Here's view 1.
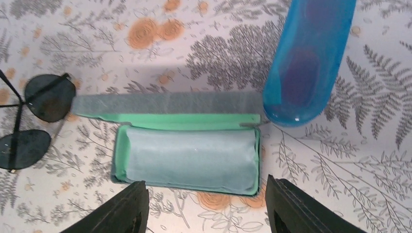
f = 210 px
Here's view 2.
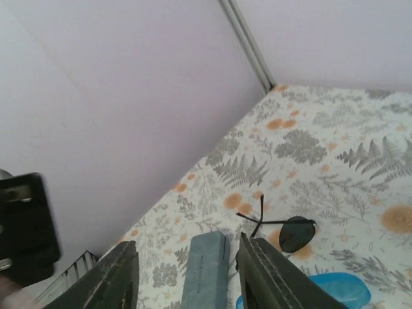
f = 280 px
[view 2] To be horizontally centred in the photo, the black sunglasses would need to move left.
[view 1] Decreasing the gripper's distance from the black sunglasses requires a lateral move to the left.
